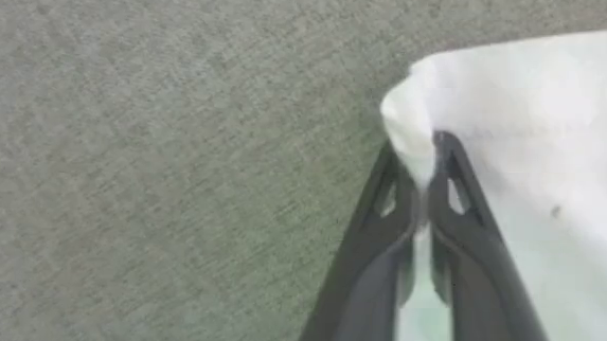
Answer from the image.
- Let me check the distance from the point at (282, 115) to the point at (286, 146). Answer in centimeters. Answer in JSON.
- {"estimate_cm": 0.6}
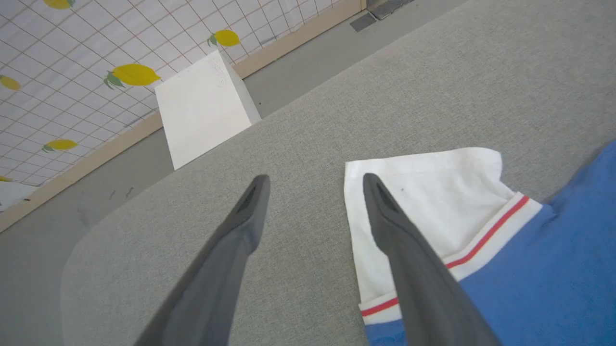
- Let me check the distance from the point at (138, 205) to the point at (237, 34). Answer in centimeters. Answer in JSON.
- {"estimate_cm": 56.3}
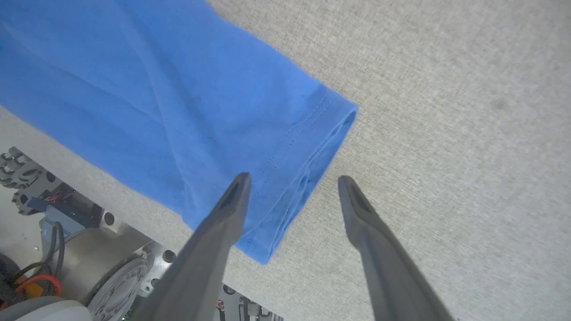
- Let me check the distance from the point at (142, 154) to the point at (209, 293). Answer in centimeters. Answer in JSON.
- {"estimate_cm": 12.7}
